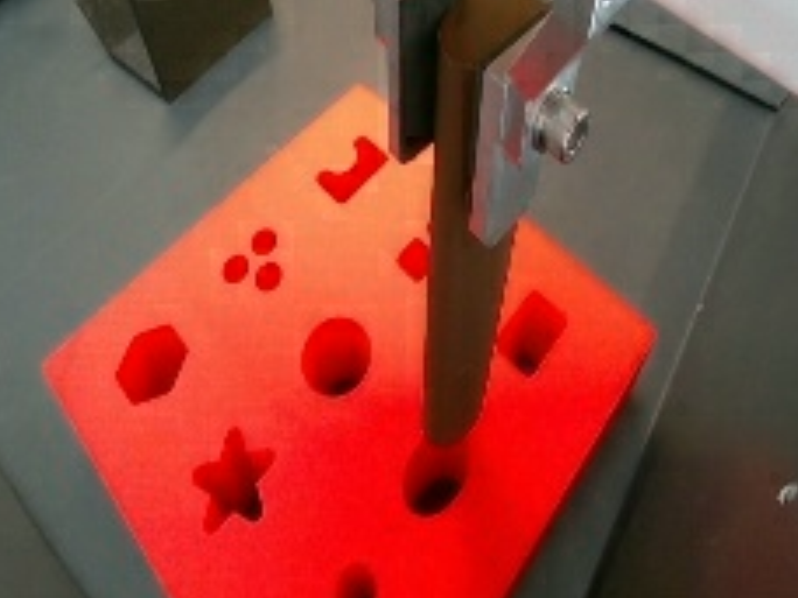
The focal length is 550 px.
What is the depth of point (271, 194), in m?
0.333
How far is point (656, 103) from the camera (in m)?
0.441
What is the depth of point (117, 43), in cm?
47.4
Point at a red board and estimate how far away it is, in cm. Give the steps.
Location: (250, 403)
Endpoints: (172, 251), (509, 587)
Size in pixels = sqrt((509 - 172)**2 + (587 - 251)**2) = 476 px
True size ~ 22.6 cm
Depth = focal length * true size / size in pixels = 550 * 22.6 / 476 = 26.1 cm
